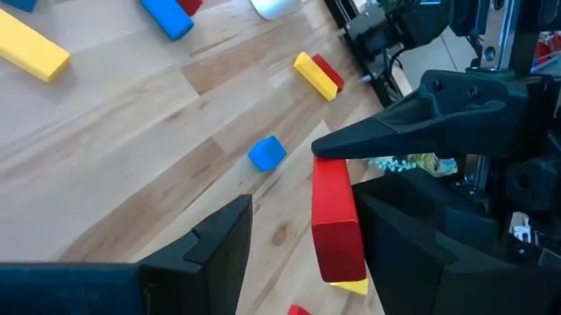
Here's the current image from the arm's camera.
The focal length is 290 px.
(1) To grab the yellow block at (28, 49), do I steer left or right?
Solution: Left
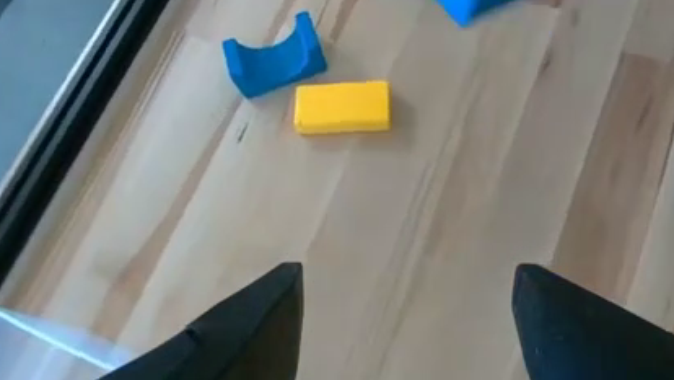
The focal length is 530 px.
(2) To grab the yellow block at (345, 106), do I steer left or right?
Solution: Left
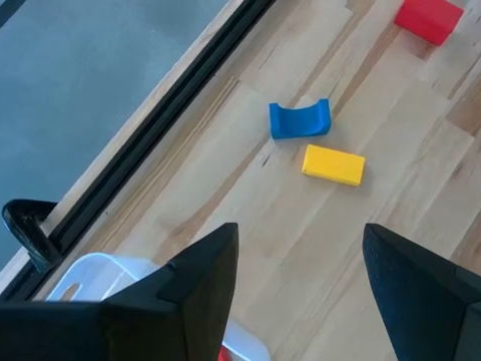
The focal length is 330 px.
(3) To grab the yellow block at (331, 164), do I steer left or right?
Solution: Right
